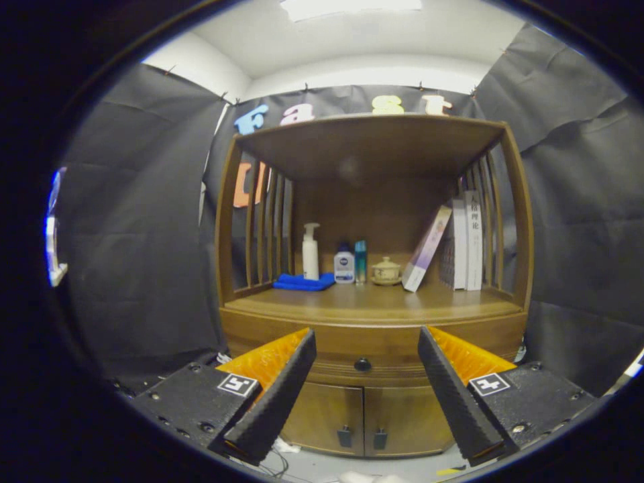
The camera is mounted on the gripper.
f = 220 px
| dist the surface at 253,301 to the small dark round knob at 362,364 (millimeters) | 262 |
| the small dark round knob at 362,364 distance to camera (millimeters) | 282 |
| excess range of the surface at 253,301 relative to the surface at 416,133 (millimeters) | 73 |
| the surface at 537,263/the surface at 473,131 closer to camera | surface at 473,131 |
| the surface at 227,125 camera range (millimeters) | 1259 |
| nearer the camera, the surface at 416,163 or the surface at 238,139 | surface at 238,139 |
